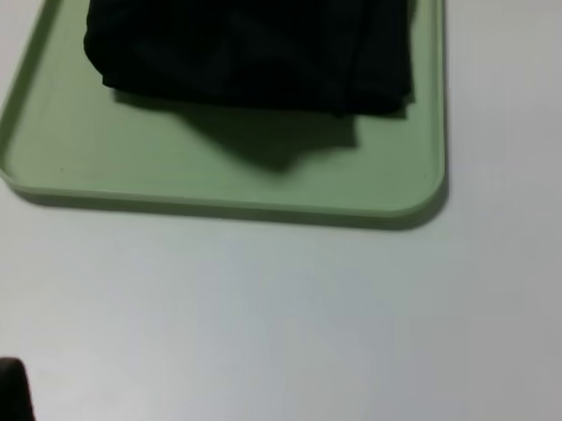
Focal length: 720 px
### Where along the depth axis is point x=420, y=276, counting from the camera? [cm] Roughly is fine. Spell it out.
forty centimetres

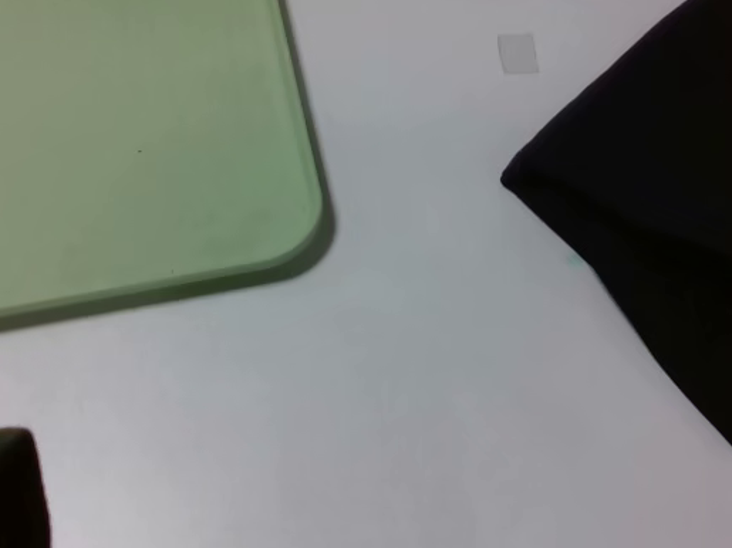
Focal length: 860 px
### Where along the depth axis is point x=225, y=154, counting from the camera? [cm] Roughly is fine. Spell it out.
forty-five centimetres

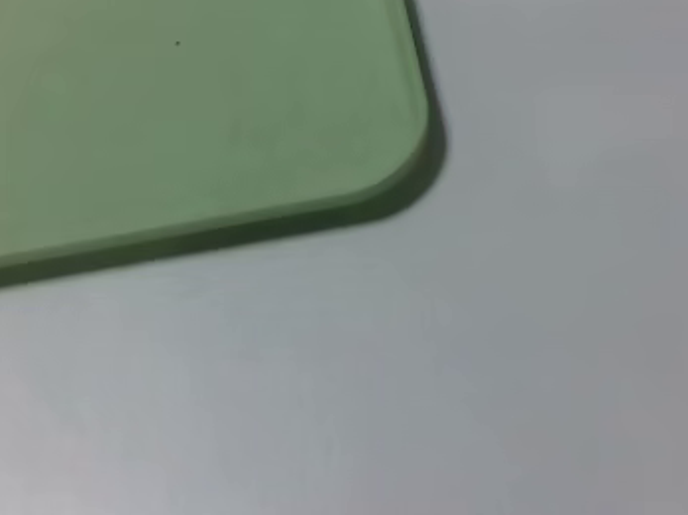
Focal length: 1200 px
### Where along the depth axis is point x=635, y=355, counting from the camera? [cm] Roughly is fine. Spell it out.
thirty-eight centimetres

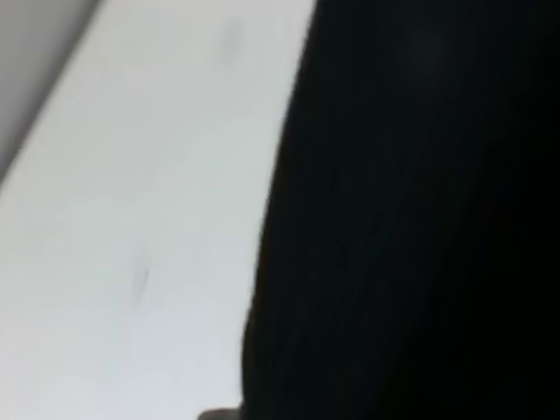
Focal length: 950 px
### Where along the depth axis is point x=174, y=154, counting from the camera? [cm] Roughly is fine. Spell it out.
fifty-four centimetres

